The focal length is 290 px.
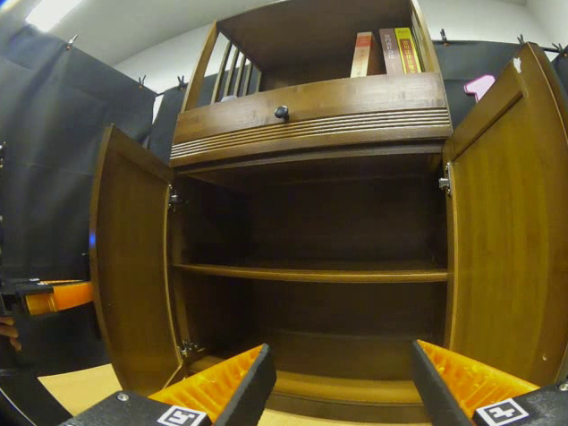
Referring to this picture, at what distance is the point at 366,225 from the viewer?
30.46 inches

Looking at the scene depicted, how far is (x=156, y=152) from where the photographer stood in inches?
50.21

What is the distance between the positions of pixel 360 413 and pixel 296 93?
0.79 m

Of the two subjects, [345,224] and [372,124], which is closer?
[372,124]

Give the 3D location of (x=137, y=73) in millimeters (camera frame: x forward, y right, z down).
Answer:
(1867, -1255, -1254)

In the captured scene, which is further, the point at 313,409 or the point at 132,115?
the point at 132,115

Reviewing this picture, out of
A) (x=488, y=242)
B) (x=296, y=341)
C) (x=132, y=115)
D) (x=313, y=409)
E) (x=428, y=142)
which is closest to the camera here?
(x=488, y=242)

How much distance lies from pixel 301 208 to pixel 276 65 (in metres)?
0.66

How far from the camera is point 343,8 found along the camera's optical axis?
620 mm

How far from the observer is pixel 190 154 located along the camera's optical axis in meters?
0.59

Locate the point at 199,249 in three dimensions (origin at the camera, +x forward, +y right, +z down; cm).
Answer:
(69.0, -21.4, 10.0)

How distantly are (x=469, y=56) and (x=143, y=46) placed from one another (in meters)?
2.56

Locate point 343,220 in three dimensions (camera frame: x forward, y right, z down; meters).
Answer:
(0.801, 0.169, 0.025)

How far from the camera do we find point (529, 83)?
0.13m

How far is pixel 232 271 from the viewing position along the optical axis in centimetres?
53.5

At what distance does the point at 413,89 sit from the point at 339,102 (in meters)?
0.14

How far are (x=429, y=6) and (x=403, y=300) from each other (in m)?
1.60

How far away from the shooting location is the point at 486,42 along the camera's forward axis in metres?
0.81

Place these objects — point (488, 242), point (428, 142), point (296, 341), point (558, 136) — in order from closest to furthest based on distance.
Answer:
point (558, 136) < point (488, 242) < point (428, 142) < point (296, 341)

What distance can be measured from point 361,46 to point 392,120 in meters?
0.39

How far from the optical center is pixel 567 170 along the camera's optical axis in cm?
10.7

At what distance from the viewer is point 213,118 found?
589 mm

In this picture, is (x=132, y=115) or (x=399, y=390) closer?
(x=399, y=390)
